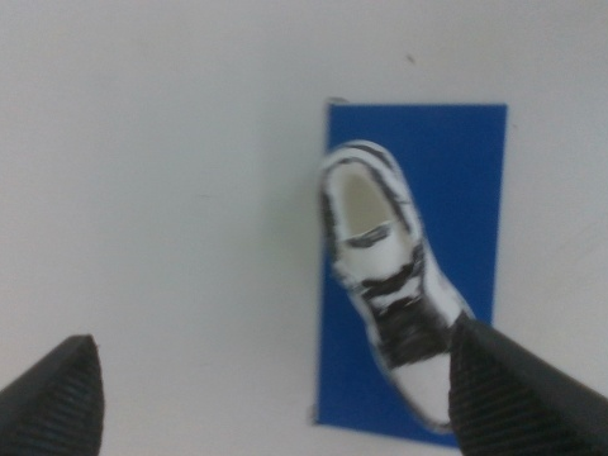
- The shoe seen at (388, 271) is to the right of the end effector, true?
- Yes.
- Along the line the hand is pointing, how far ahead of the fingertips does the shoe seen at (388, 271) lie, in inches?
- 6.3 inches.
